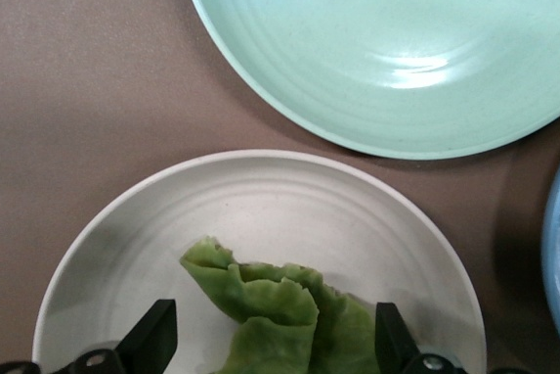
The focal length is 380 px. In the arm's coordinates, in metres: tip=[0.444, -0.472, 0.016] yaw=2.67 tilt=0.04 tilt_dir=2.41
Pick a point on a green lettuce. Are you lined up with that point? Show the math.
Green lettuce: pixel (302, 348)
Going straight down, the gripper lands at: (276, 323)
Offset right in the image ≈ 0.011 m
Offset up in the image ≈ -0.010 m
Image right, in the arm's axes = (cos(yaw), sin(yaw)) = (cos(2.67), sin(2.67)) = (-0.891, 0.454)
Image up, in the arm's axes = (-sin(yaw), cos(yaw)) = (-0.454, -0.891)
Move = offset right × image right + offset up × image up = 0.011 × (-0.891, 0.454) + (-0.010) × (-0.454, -0.891) = (-0.005, 0.014) m
Target = tip + move = (0.444, -0.472) + (-0.005, 0.014) = (0.439, -0.458) m
Distance to move = √((-0.005)² + 0.014²) = 0.015 m
Lined up (within 0.02 m)? 0.015 < 0.02, so yes
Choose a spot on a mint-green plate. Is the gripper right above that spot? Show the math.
Mint-green plate: pixel (405, 49)
Going straight down, the gripper lands at: (276, 323)
Offset right in the image ≈ 0.058 m
Offset up in the image ≈ 0.118 m
Image right, in the arm's axes = (cos(yaw), sin(yaw)) = (cos(2.67), sin(2.67)) = (-0.891, 0.454)
Image up, in the arm's axes = (-sin(yaw), cos(yaw)) = (-0.454, -0.891)
Move = offset right × image right + offset up × image up = 0.058 × (-0.891, 0.454) + 0.118 × (-0.454, -0.891) = (-0.105, -0.079) m
Target = tip + move = (0.444, -0.472) + (-0.105, -0.079) = (0.339, -0.551) m
Distance to move = √((-0.105)² + (-0.079)²) = 0.131 m
Lined up (within 0.02 m)? 0.131 ≥ 0.02, so no
